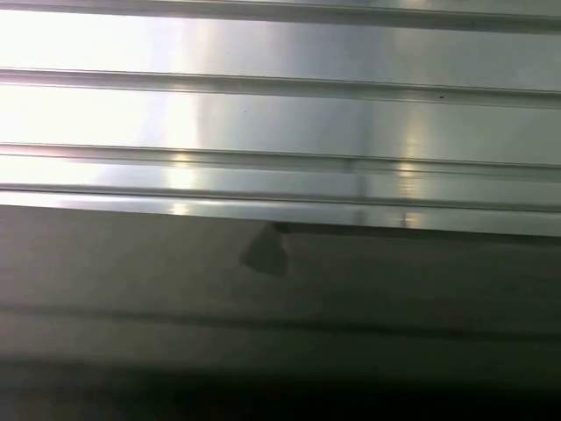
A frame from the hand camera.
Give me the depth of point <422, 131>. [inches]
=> ~7.8 inches
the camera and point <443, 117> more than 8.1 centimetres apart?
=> Yes
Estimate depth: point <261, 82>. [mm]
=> ~192 millimetres
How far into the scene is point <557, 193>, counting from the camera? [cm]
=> ~20.5 centimetres
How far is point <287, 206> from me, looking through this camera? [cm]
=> ~20.8 centimetres
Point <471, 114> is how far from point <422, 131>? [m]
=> ~0.029 metres
